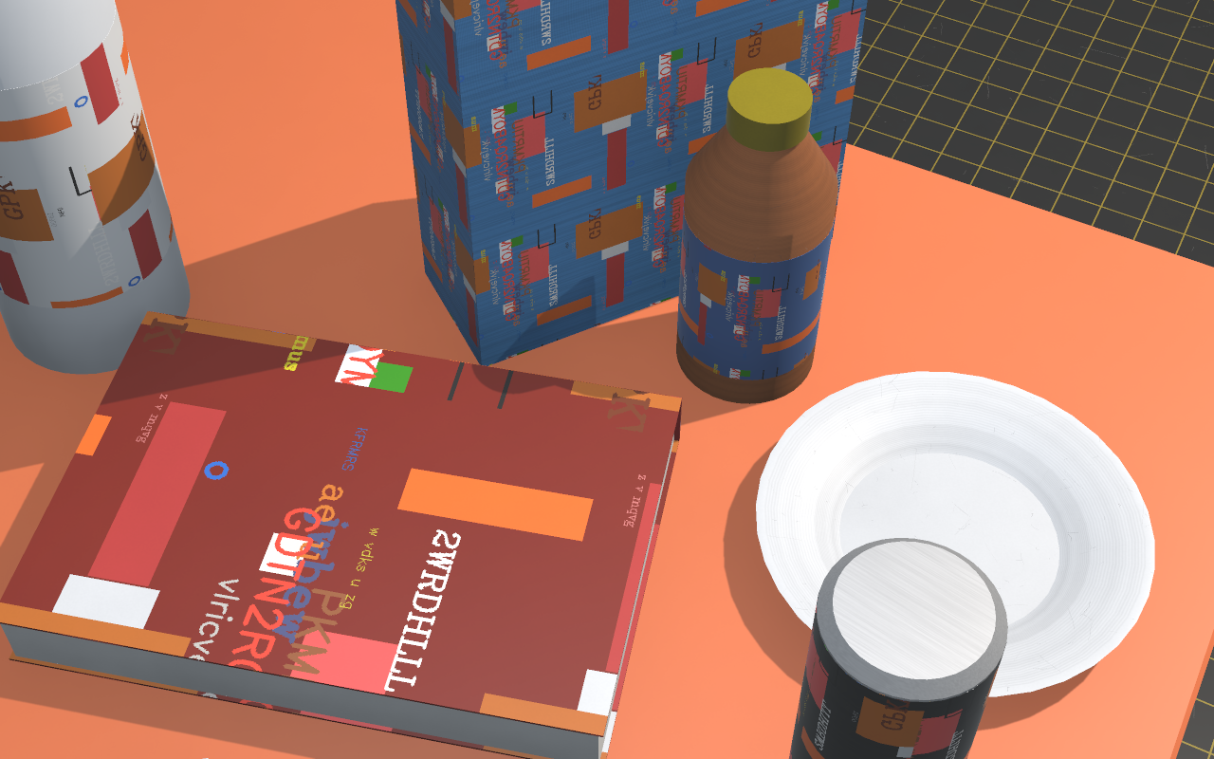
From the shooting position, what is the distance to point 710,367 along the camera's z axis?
690 mm

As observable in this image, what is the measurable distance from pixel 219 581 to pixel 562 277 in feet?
0.598

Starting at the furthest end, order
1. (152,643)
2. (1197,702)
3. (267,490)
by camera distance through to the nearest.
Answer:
1. (1197,702)
2. (267,490)
3. (152,643)

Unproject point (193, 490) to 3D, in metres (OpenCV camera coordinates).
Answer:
(-0.152, 0.041, 0.638)

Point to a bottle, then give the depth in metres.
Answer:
(755, 244), 0.631 metres

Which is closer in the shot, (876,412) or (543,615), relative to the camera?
(543,615)

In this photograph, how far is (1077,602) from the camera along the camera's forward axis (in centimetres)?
62.8

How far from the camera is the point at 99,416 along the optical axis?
661 millimetres

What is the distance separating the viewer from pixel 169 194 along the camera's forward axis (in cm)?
77.7

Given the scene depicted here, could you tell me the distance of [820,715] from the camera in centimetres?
50.1

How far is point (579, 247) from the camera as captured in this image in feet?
2.247

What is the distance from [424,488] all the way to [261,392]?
8.0 cm

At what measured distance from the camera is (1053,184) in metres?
1.689

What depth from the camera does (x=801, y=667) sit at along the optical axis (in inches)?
24.50

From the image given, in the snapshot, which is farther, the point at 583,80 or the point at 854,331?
the point at 854,331

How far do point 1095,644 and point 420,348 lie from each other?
29.1cm

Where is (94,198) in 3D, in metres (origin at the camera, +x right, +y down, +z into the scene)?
(-0.190, -0.067, 0.644)

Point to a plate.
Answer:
[971,500]

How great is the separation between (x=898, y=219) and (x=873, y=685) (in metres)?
0.341
